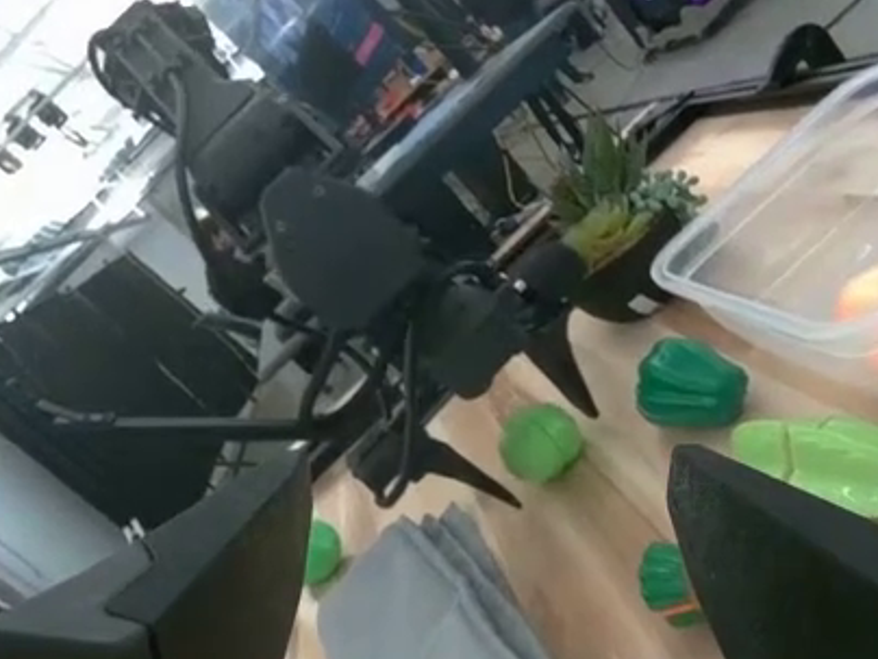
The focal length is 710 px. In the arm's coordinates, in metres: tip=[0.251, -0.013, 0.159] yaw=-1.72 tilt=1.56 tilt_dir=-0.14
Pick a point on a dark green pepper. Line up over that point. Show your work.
Dark green pepper: pixel (694, 388)
Going straight down, the gripper lands: below the image
Offset right in the image: about 0.039 m
Offset up in the image: about 0.227 m
Image right, in the arm's axes = (cos(yaw), sin(yaw)) = (cos(-1.72), sin(-1.72)) = (-0.149, -0.989)
Image up, in the arm's axes = (-sin(yaw), cos(yaw)) = (0.989, -0.149)
Move = offset right * image right + offset up * image up = 0.039 * (-0.149, -0.989) + 0.227 * (0.989, -0.149) = (0.219, -0.072) m
Target = tip + move = (0.251, -0.013) + (0.219, -0.072) = (0.470, -0.085) m
Distance to move = sqrt(0.219^2 + (-0.072)^2) = 0.231 m
Already lined up (within 0.02 m)? 0.231 >= 0.02, so no
